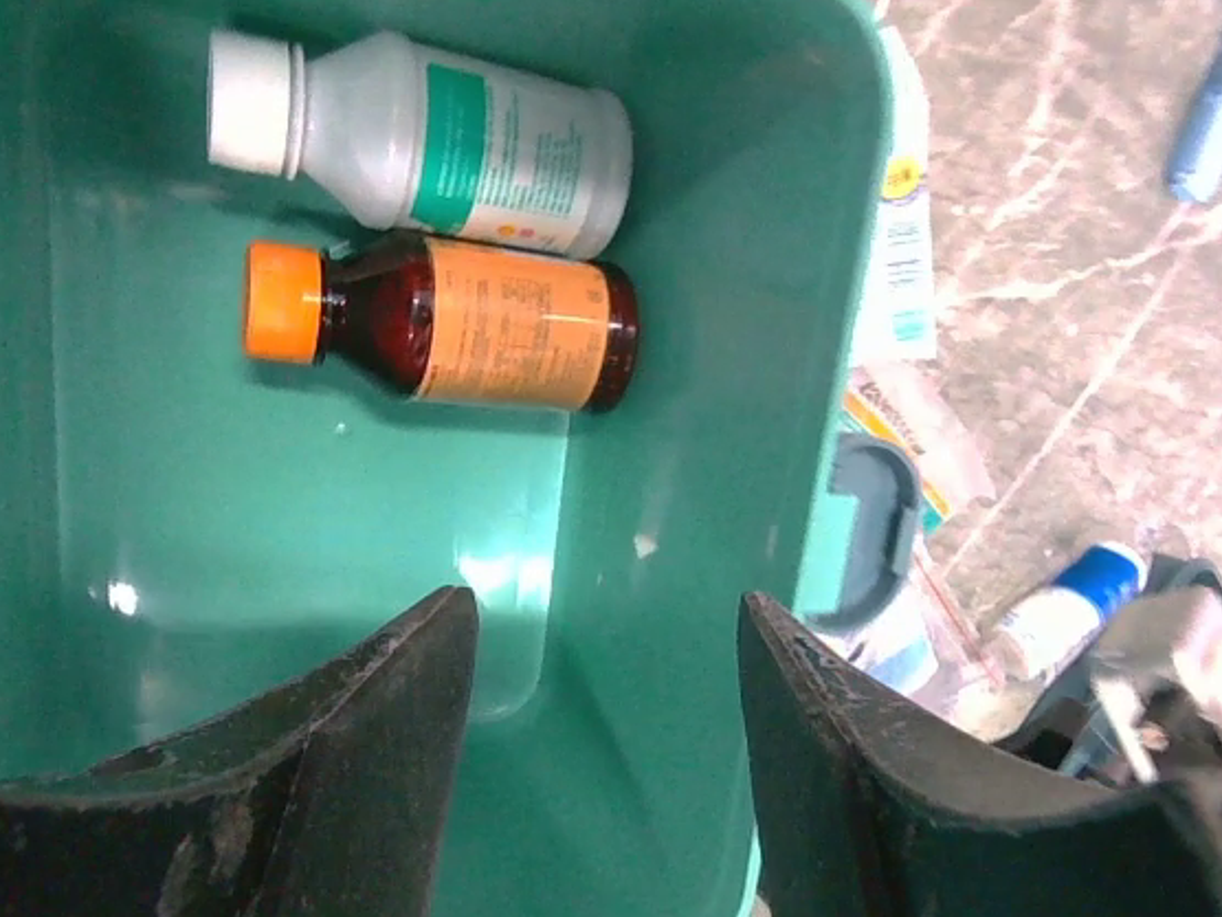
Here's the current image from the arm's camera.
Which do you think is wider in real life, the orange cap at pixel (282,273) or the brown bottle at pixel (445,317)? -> the brown bottle
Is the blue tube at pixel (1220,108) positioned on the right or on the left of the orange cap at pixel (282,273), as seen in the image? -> right
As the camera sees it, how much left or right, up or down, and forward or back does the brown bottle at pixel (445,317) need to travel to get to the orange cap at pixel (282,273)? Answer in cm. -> left 3.6 centimeters / up 0.8 centimeters / back 1.1 centimeters
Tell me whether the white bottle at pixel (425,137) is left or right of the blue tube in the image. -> left
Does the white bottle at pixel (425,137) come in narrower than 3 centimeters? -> no
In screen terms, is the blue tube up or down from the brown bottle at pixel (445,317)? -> up
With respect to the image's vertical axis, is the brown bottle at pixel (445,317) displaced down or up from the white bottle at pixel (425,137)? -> down
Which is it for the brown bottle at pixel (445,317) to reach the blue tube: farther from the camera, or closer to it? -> farther
